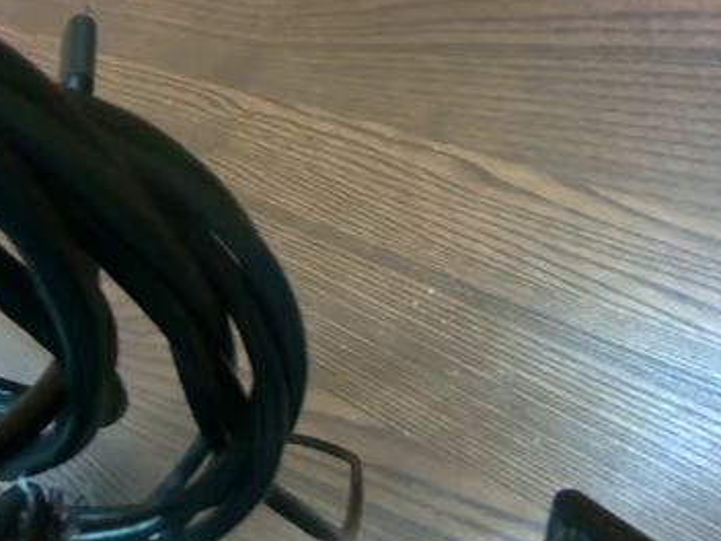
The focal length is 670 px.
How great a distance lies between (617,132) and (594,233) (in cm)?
5.7

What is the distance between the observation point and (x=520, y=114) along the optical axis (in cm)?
39.2

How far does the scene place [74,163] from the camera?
0.067 meters

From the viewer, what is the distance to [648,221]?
347 millimetres

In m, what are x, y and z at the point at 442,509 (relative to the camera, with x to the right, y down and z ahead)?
(0.042, 0.124, 0.350)

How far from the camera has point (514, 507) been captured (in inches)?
13.22

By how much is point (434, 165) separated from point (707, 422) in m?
0.198

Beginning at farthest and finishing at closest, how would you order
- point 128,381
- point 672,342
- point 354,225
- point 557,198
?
1. point 128,381
2. point 354,225
3. point 557,198
4. point 672,342

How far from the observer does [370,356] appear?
0.390 metres

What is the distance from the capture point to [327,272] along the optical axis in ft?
1.367

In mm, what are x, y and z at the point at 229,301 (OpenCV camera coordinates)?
(-19, 4, 92)

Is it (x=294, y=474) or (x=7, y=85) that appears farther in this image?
(x=294, y=474)

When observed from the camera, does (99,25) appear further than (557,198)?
Yes

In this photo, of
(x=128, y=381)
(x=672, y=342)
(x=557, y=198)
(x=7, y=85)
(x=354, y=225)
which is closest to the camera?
(x=7, y=85)

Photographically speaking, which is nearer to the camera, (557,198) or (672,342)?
(672,342)

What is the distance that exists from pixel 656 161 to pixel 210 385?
0.318 m

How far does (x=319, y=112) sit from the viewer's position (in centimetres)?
45.4

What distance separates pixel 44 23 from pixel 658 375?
615 millimetres

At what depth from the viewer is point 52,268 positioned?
0.069m

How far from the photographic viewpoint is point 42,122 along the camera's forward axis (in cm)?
6.5

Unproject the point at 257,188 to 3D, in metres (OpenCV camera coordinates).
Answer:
(-0.072, -0.057, 0.459)

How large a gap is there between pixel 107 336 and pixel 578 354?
300mm

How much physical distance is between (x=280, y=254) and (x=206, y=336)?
0.348 meters
